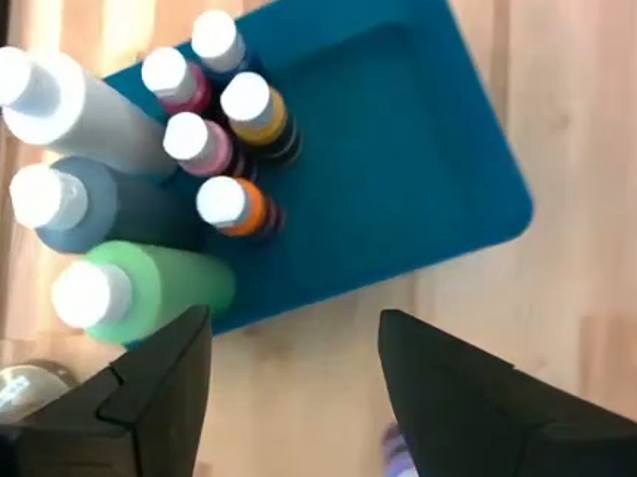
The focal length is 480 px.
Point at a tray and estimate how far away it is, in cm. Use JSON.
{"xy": [401, 194], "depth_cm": 33.1}
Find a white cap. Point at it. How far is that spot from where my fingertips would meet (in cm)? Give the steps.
Where the fingertips would meet: at (296, 327), depth ≈ 11.0 cm
White cap: at (92, 290), depth ≈ 19.9 cm
Ahead = object depth - fingertip depth = 19.9 - 11.0 = 8.9 cm
Right of the fingertips ≈ -7.7 cm
Down from the fingertips ≈ 0.0 cm
Straight-line distance = √(ahead² + right² + down²) = √(8.9² + (-7.7)² + 0.0²) = 11.8 cm
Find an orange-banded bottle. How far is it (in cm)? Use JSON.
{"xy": [240, 210], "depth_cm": 25.1}
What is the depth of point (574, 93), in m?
0.310
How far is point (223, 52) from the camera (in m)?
0.261
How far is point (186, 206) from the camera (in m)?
0.339
